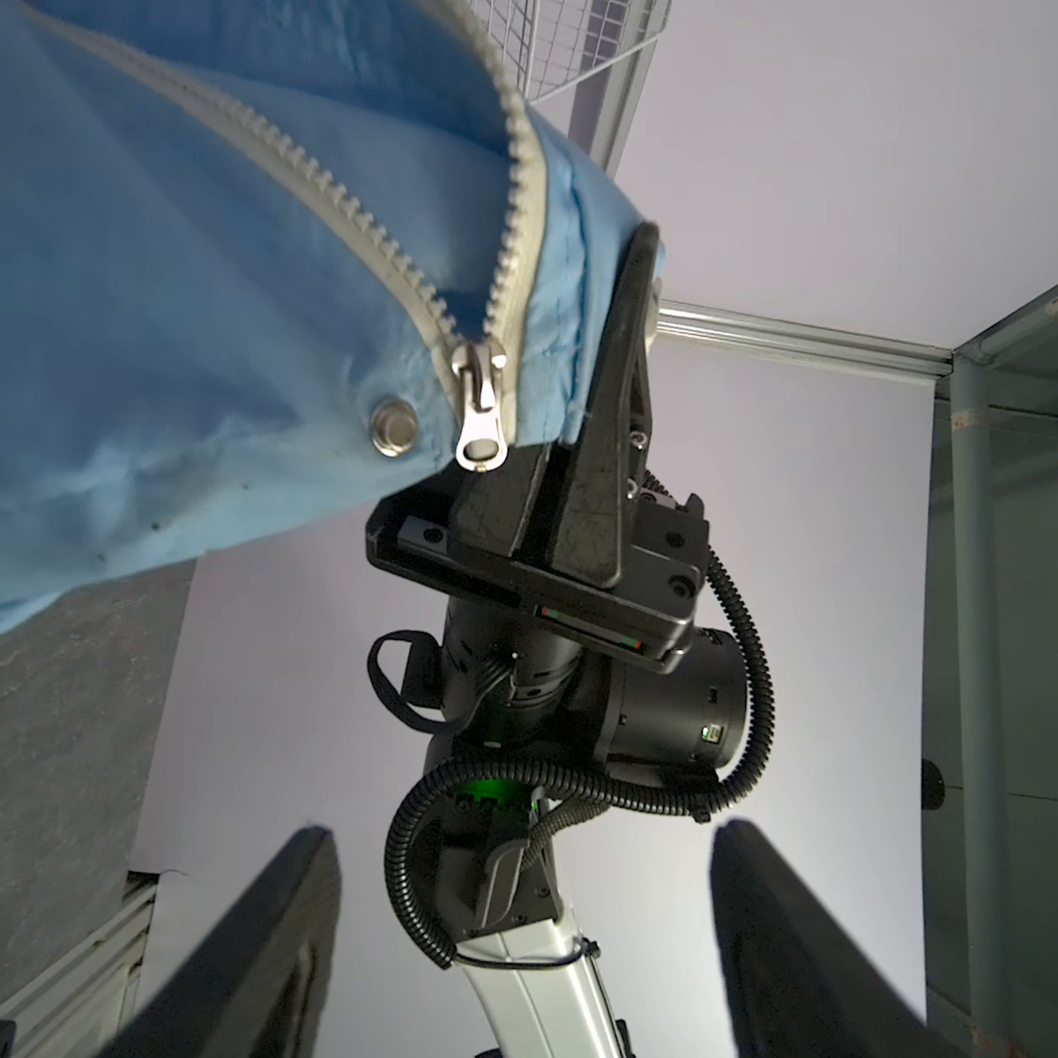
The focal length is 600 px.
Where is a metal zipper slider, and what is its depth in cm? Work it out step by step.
Location: (477, 361)
Edge pixels: (479, 343), (479, 471)
Size in the image = 471 - 343 = 128 px
True size ≈ 2.4 cm
Depth = focal length · true size / size in the image = 600 · 2.4 / 128 = 11.2 cm
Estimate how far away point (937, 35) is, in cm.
44.0
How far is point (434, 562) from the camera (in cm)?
16.9
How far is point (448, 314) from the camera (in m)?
0.111
